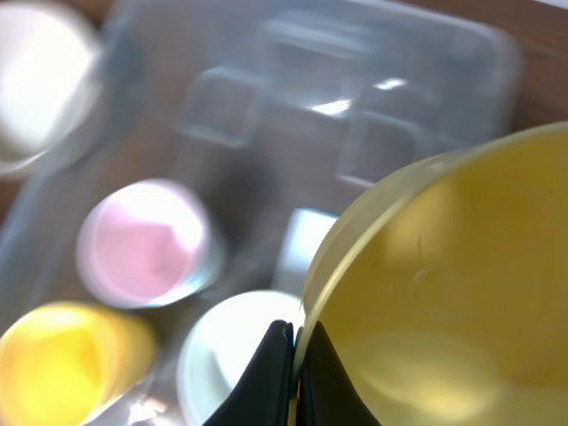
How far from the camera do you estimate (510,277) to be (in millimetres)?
121

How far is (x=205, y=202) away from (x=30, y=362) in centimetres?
18.6

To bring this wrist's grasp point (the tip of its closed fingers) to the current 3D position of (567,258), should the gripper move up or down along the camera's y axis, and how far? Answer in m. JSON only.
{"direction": "up", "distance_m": 0.020}

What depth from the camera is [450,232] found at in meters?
0.116

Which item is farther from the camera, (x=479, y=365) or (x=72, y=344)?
(x=72, y=344)

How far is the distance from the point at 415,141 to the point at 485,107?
0.397 ft

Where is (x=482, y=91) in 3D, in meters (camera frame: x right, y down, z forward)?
(0.141, -0.086, 0.267)

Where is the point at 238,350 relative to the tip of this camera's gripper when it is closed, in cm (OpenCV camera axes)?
(-4.2, 8.9, 25.0)

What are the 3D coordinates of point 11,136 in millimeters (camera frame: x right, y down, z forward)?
(-284, -80, 403)

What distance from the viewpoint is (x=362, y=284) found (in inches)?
4.66

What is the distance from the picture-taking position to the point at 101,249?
248 millimetres

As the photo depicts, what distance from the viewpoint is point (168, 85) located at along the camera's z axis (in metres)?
0.410

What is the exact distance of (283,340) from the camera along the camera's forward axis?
3.25 inches

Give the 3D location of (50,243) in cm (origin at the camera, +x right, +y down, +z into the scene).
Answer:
(-16.4, 2.1, 27.1)

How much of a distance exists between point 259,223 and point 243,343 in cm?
11.1

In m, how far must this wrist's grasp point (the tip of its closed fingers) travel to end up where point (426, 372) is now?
0.056

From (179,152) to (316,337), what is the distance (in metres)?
0.340

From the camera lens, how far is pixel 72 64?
405mm

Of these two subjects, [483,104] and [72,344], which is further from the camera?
[72,344]

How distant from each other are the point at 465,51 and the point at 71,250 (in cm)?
38.3

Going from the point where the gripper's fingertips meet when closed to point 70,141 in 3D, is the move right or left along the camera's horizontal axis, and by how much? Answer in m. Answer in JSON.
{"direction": "left", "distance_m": 0.147}

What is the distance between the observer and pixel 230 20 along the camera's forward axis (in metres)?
0.326

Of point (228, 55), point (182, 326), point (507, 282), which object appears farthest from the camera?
point (228, 55)

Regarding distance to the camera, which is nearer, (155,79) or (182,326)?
(182,326)

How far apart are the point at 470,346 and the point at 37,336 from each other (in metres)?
0.275

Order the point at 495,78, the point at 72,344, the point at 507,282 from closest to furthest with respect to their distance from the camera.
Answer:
1. the point at 507,282
2. the point at 495,78
3. the point at 72,344

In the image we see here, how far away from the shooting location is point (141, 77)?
30.9cm
